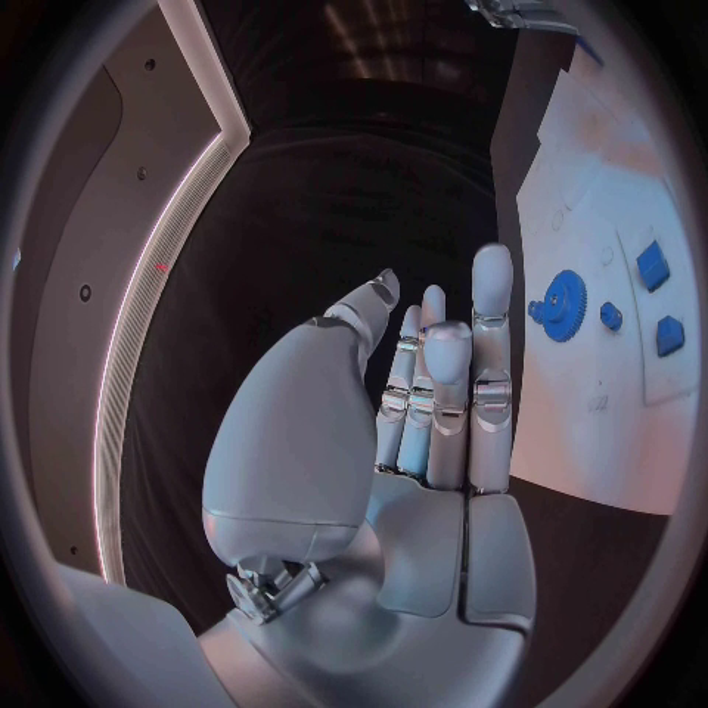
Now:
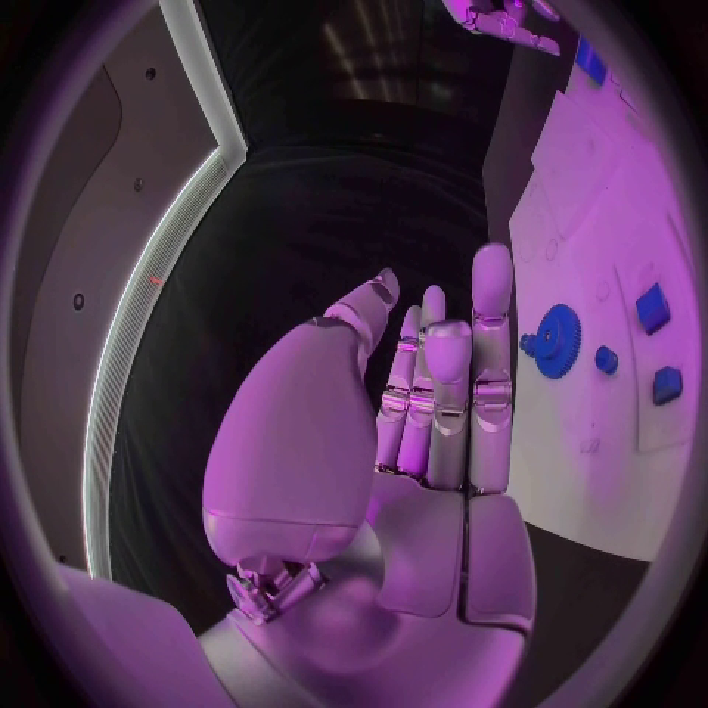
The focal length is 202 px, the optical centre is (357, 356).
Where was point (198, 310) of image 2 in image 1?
[205, 294]
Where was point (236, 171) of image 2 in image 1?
[240, 155]
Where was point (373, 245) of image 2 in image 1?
[380, 223]
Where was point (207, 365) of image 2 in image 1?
[216, 347]
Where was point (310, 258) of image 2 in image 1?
[317, 237]
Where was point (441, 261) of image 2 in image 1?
[449, 239]
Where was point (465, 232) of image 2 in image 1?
[472, 210]
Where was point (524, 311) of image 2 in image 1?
[531, 281]
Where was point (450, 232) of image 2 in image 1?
[457, 210]
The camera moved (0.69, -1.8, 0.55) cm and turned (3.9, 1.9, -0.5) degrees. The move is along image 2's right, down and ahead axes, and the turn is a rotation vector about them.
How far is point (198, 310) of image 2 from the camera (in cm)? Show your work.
In image 1: (205, 294)
Lens distortion: too large to triangulate
Depth ≈ 83.0 cm
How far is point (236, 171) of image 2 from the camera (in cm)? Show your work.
In image 1: (240, 155)
Lens distortion: too large to triangulate
Depth ≈ 111.7 cm
